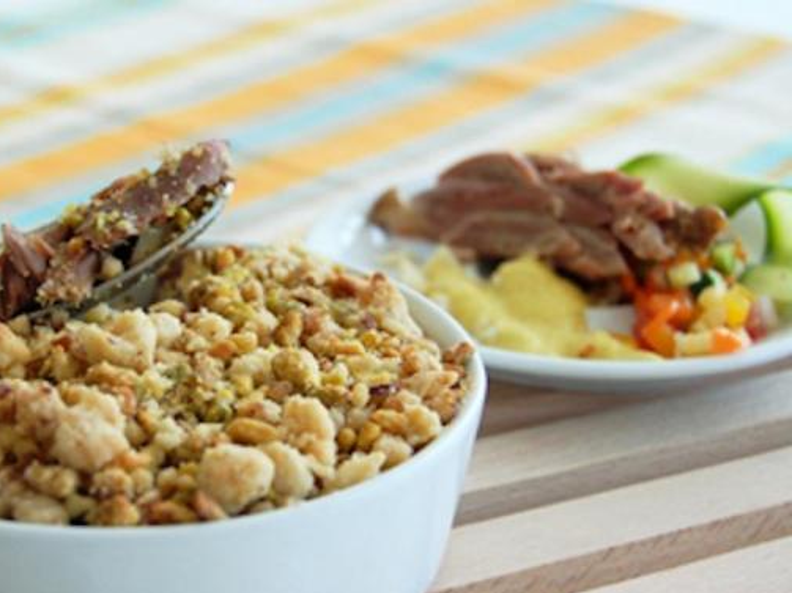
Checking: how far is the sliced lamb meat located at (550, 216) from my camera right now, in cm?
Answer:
The camera is 71.6 cm from the sliced lamb meat located at (550, 216).
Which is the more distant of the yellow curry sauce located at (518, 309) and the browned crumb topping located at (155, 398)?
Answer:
The yellow curry sauce.
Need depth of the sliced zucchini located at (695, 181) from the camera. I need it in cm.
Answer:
About 73.5 cm from the camera.
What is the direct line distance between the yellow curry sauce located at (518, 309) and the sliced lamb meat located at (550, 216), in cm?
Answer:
roughly 3.5 cm
